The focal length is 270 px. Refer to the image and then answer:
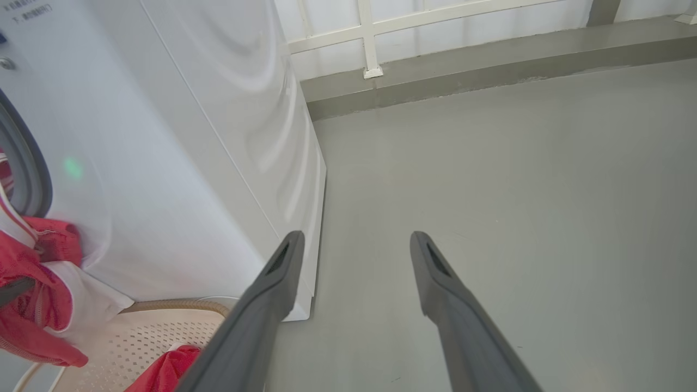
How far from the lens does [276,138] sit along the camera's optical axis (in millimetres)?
414

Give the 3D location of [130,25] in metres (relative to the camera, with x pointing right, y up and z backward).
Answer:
(-0.145, 0.128, -0.172)

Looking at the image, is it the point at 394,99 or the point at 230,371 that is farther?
the point at 394,99

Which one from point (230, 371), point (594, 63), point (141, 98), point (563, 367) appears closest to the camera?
point (230, 371)

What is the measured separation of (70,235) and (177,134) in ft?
0.756

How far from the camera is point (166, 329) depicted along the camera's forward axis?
410 mm

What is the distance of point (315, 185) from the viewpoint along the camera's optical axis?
60.7cm

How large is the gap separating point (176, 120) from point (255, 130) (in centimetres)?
13.9

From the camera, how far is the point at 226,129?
0.275m

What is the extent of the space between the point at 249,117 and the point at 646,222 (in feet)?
2.258

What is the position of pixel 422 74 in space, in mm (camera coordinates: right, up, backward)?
(267, 513, -962)

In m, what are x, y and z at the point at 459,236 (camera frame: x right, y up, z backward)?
(0.220, -0.037, -0.531)

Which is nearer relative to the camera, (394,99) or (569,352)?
(569,352)

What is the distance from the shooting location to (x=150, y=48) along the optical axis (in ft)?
0.613

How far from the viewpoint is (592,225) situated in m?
0.485

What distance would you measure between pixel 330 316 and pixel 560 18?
4.581 feet

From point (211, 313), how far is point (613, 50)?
1.357 m

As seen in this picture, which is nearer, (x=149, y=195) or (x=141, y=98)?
(x=141, y=98)

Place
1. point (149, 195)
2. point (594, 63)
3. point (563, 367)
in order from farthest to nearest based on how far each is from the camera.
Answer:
point (594, 63) > point (563, 367) > point (149, 195)

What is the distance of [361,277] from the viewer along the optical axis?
20.09 inches

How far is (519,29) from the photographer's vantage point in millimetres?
1044

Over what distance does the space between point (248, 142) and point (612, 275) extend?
579 mm

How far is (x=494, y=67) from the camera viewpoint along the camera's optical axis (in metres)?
0.899
